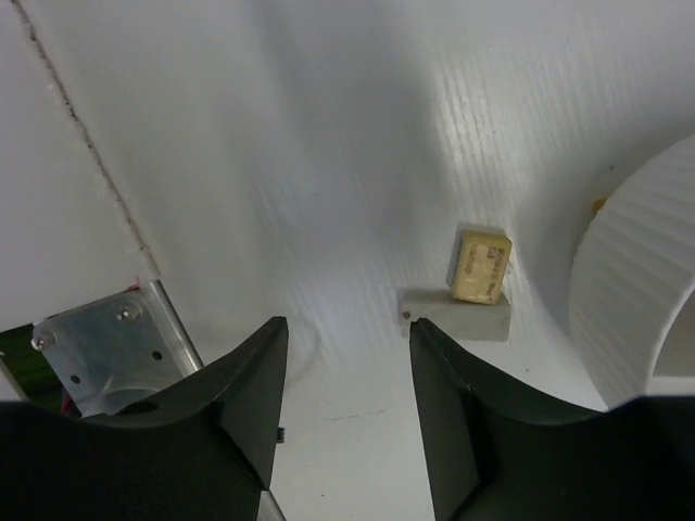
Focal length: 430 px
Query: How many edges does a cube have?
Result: A cube has twelve edges.
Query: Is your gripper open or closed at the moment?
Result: My gripper is open, with a gap between its two black fingers.
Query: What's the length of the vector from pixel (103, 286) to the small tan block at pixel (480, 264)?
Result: 8.0 inches
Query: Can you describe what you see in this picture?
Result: Beyond two black gripper fingers, a small yellowish block and a grey block sit together on a white surface, with a ridged white round object on the right and a metal bracket on the left.
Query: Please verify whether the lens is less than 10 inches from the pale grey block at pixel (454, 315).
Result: yep
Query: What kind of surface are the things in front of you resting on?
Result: A plain white surface
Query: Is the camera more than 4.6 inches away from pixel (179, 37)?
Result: yep
